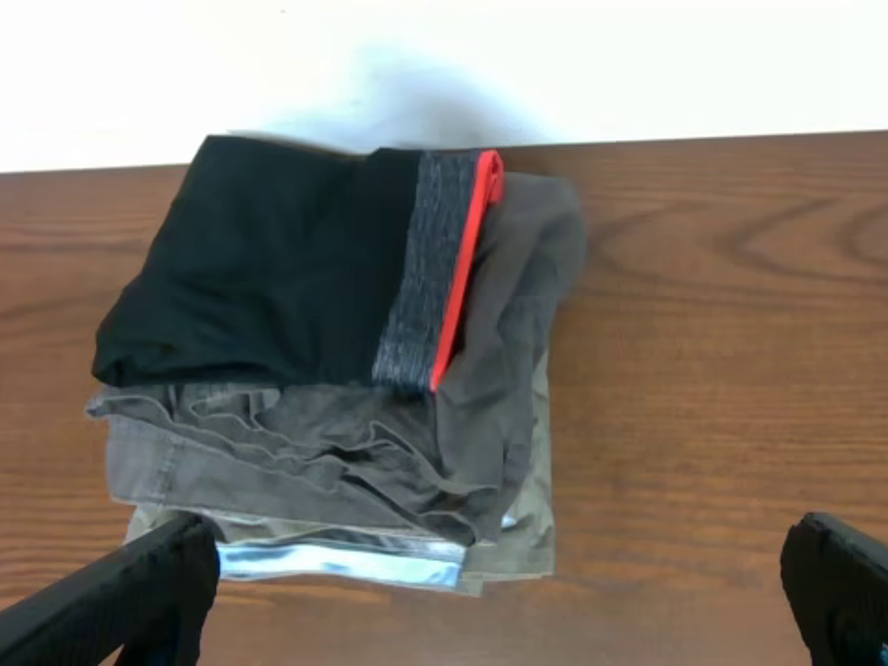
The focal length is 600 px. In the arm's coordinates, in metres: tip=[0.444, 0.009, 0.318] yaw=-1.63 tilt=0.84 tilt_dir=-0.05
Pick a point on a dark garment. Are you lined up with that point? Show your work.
Dark garment: at (298, 285)
Going straight down, the gripper lands at: (504, 568)
Gap right in the picture ≈ -0.134 m
Gap up in the picture ≈ 0.168 m
Picture right, in the arm's axes = (cos(yaw), sin(yaw)) = (cos(-1.63), sin(-1.63)) = (-0.059, -0.998)
Picture up, in the arm's axes = (-sin(yaw), cos(yaw)) = (0.998, -0.059)
Move = gap right * picture right + gap up * picture up = -0.134 * (-0.059, -0.998) + 0.168 * (0.998, -0.059) = (0.176, 0.124) m
Goal = tip + move = (0.444, 0.009) + (0.176, 0.124) = (0.620, 0.133) m
Length of the move = sqrt(0.176^2 + 0.124^2) = 0.215 m
Lined up (within 0.02 m)? 0.215 >= 0.02, so no
